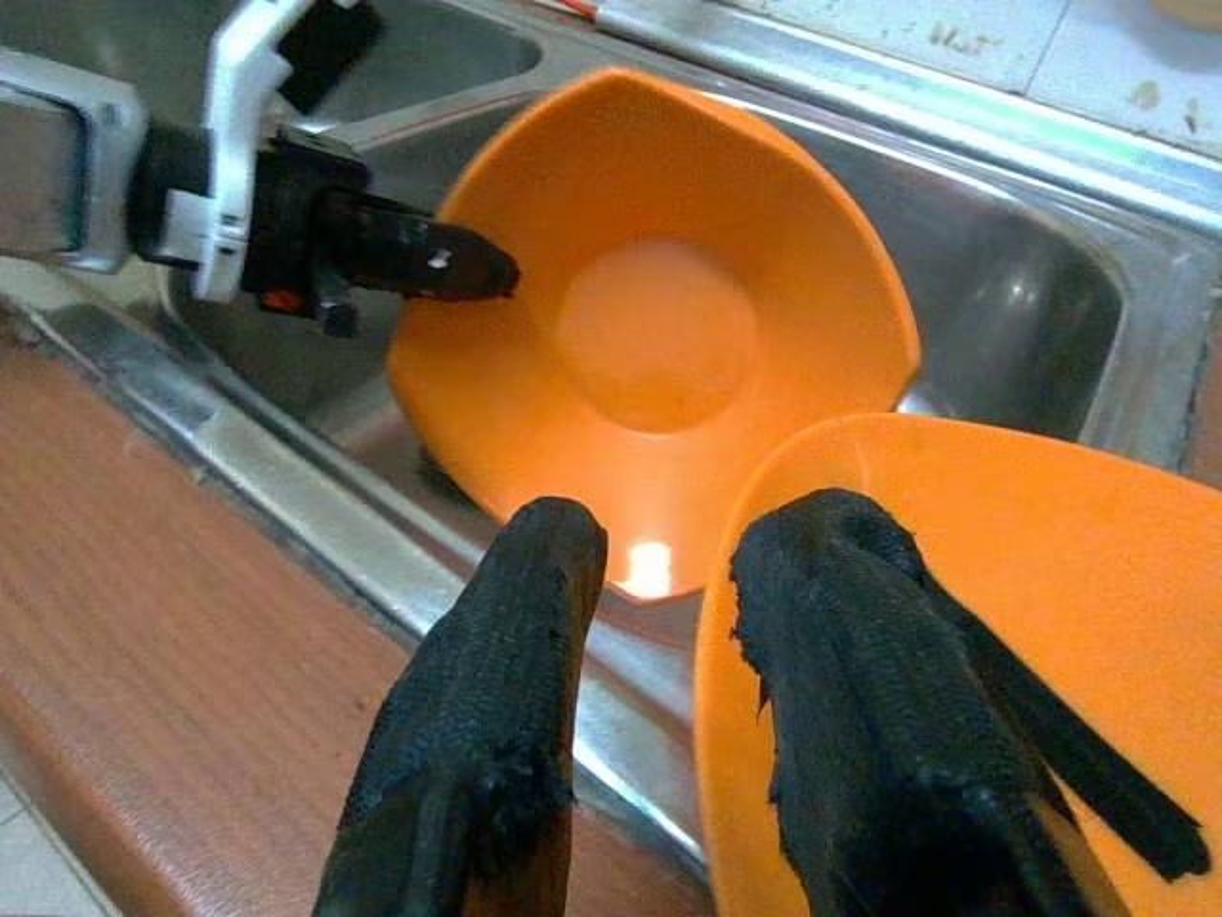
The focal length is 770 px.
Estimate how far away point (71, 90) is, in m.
0.222
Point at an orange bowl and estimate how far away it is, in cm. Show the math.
Pixel: (711, 304)
Edges: (462, 487), (813, 161)
Span in the image = √((813 − 462)² + (487 − 161)²) = 479 px
Real span ≈ 19.6 cm
Depth = focal length × real span ÷ span in the image = 770 × 19.6 ÷ 479 = 31.5 cm
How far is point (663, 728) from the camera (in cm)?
16.6
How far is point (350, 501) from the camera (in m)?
0.204
